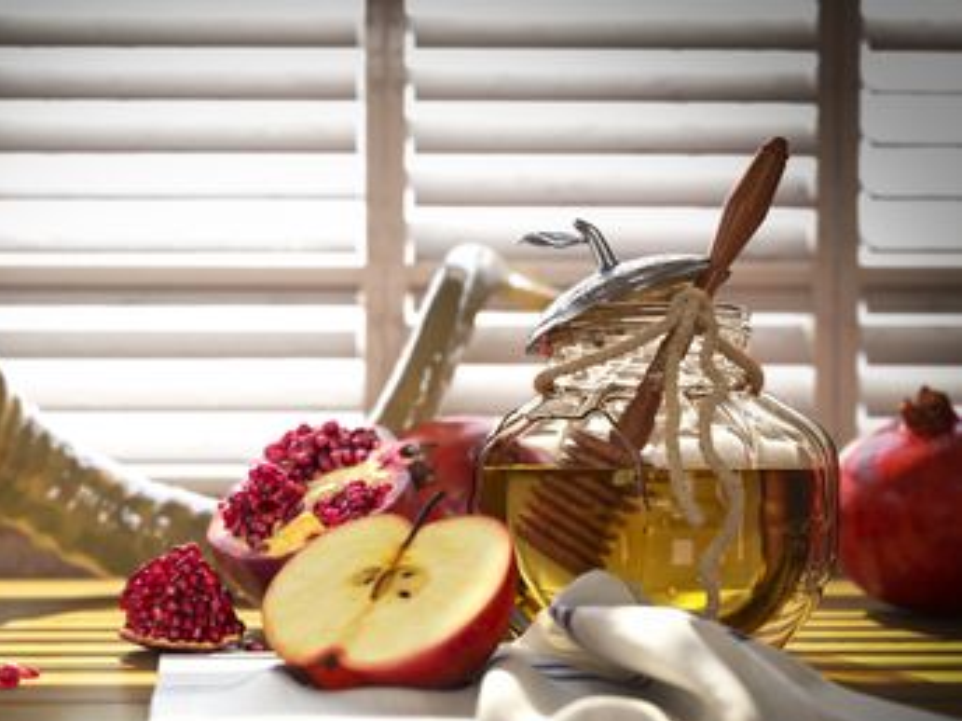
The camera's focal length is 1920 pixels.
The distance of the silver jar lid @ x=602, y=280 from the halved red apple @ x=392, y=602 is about 4.5 in.
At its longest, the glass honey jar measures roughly 5.6 in.
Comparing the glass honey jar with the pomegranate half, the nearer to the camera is the glass honey jar.
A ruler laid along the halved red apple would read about 2.9 in.
